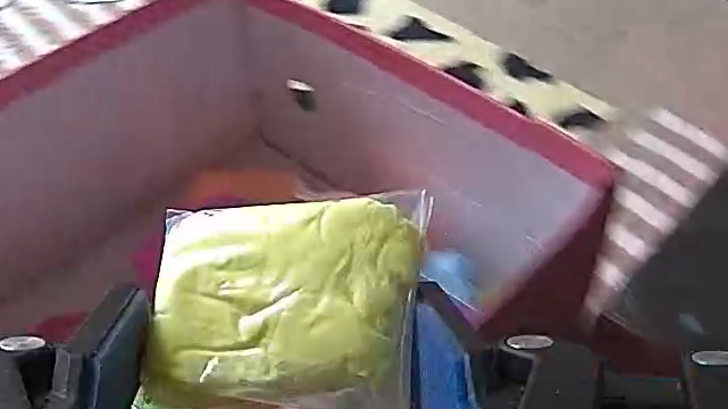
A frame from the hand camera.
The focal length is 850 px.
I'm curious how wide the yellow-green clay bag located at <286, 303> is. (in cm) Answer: I'd say 4.3cm.
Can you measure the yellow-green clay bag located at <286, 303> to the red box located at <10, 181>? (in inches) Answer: Just about 9.0in.
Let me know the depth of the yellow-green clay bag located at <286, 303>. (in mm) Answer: It's about 138mm away.
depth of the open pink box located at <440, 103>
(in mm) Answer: Roughly 311mm from the viewpoint.
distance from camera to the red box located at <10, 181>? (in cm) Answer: Close to 33.8cm.
